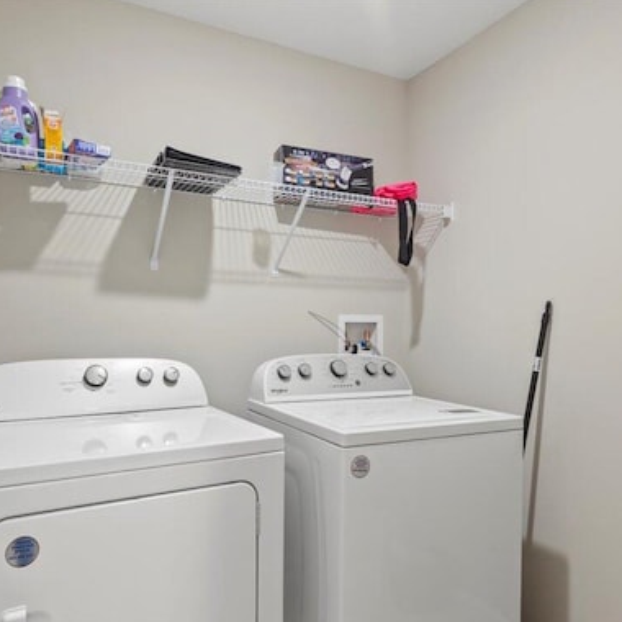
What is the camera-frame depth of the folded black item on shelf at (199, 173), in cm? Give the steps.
Edge pixels: (156, 156), (236, 179)
Actual size parallel to the image plane ~ 29.4 cm
Size in pixels = sqrt((236 - 156)**2 + (179 - 156)**2) = 83 px
Focal length ~ 490 px
Depth = focal length * actual size / size in pixels = 490 * 29.4 / 83 = 173.6 cm
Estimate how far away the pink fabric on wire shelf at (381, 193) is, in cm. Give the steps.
Edge pixels: (350, 208), (418, 195)
Actual size parallel to the image plane ~ 31.2 cm
Size in pixels = sqrt((418 - 350)**2 + (208 - 195)**2) = 69 px
Depth = focal length * actual size / size in pixels = 490 * 31.2 / 69 = 221.6 cm
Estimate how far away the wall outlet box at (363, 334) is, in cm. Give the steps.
Edge pixels: (337, 334), (383, 334)
Actual size parallel to the image plane ~ 21.9 cm
Size in pixels = 383 - 337 = 46 px
Depth = focal length * actual size / size in pixels = 490 * 21.9 / 46 = 233.3 cm
